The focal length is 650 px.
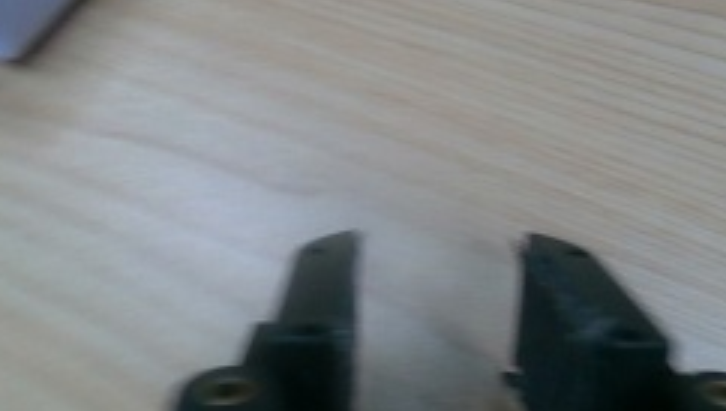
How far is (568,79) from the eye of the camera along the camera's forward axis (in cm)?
15.1

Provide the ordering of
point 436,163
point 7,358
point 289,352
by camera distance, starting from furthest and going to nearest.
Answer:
point 436,163
point 7,358
point 289,352

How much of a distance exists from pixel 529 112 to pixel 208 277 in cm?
7.8

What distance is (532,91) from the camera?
0.490 feet

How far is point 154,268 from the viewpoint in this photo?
12.6 centimetres

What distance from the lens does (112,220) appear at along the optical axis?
0.432ft

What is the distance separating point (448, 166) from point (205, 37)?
67 millimetres

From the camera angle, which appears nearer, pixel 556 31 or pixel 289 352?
pixel 289 352

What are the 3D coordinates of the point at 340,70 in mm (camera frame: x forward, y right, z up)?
(153, -5, 31)

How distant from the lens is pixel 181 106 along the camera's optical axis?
0.147 meters

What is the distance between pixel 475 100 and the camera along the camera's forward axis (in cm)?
14.8

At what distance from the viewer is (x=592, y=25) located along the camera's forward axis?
160 mm

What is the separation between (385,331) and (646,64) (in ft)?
0.297

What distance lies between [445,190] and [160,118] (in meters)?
0.064

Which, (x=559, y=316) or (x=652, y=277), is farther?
(x=652, y=277)

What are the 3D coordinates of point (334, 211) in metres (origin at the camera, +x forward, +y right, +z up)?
(0.132, -0.006, -0.001)

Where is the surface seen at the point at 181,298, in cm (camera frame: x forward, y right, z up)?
(12.2, -3.4, -1.8)

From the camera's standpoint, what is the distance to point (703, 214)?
131 mm

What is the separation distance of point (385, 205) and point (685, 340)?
62 mm

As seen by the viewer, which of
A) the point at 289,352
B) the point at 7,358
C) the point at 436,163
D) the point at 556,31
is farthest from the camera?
the point at 556,31

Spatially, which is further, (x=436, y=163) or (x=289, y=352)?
(x=436, y=163)

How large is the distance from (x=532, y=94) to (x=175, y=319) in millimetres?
91

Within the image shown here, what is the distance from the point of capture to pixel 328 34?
0.159 meters
